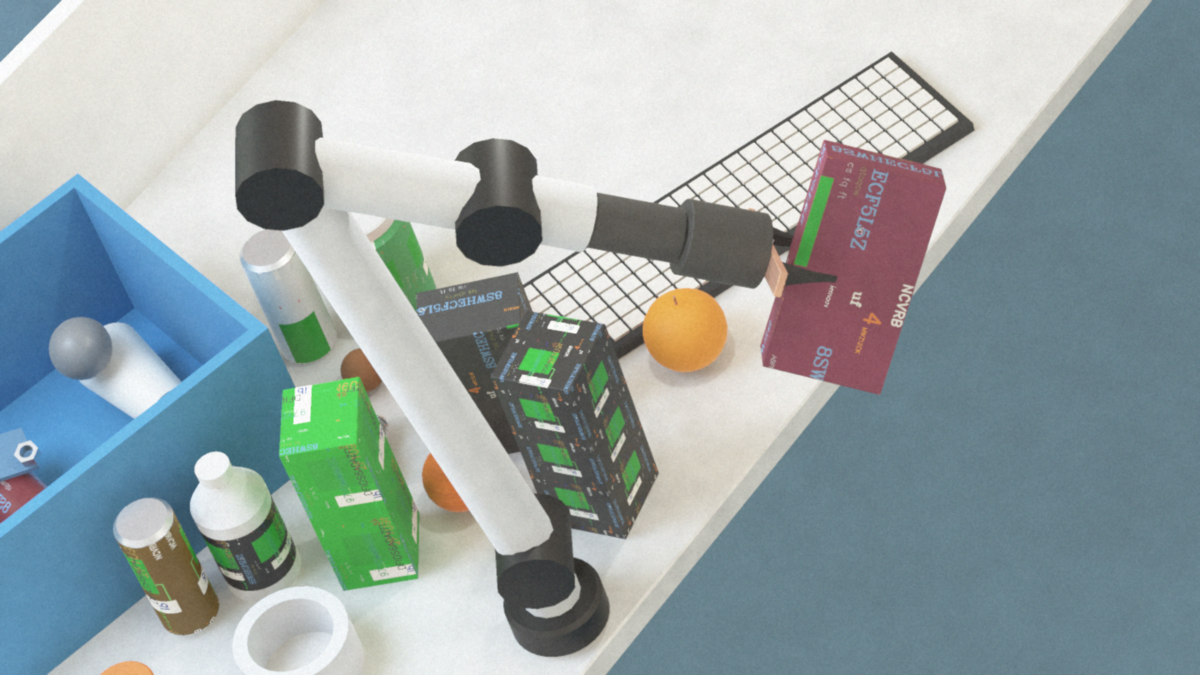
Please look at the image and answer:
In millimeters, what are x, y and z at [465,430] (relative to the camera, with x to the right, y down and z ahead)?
(-105, 73, 2941)

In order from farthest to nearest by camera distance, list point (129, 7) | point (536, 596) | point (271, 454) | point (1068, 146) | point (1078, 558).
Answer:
point (1068, 146) → point (1078, 558) → point (129, 7) → point (271, 454) → point (536, 596)

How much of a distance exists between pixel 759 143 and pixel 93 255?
2.031 ft

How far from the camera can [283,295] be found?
3344 mm

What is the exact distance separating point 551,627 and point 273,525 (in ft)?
0.883

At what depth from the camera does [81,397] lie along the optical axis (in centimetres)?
345.4

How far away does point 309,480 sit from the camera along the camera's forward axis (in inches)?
122.77

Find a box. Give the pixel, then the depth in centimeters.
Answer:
(350, 483), 312.2 centimeters

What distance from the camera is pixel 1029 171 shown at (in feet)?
13.817

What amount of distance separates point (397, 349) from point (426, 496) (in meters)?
0.438

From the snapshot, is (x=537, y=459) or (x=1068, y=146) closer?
(x=537, y=459)

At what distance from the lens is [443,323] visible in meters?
3.186

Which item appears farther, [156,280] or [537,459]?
[156,280]

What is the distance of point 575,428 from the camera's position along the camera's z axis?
3.088 meters

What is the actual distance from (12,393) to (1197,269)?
4.370 ft

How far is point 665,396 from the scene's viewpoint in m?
3.289

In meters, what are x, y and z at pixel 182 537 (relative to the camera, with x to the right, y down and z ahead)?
(-0.352, 0.169, 3.171)

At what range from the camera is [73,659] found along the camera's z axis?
3253mm
